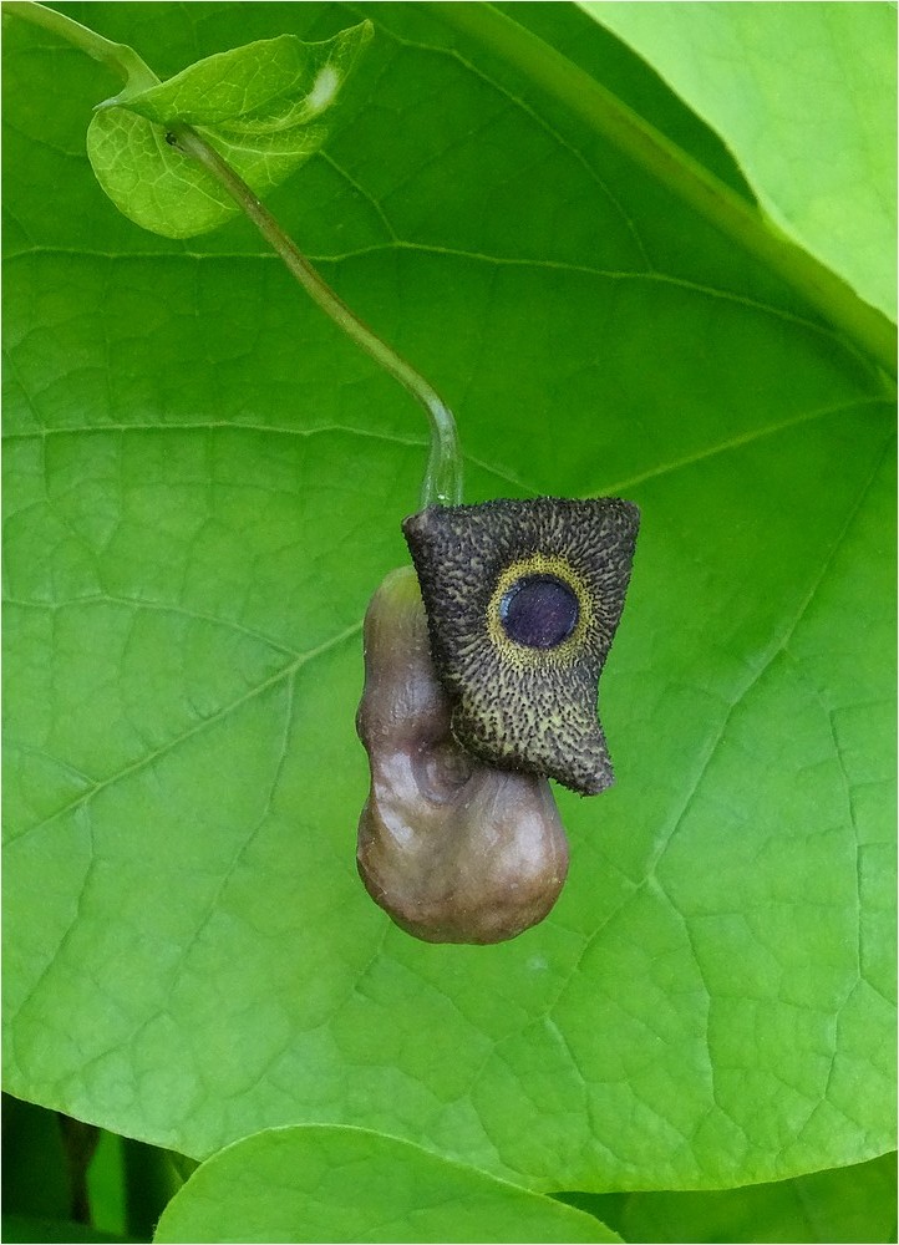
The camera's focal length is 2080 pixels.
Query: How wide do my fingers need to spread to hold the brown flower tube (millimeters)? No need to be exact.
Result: roughly 15 millimetres
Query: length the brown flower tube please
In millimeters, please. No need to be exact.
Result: roughly 30 millimetres
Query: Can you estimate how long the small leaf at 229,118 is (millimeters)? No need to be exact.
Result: roughly 25 millimetres
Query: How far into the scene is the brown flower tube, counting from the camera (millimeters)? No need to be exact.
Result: roughly 171 millimetres
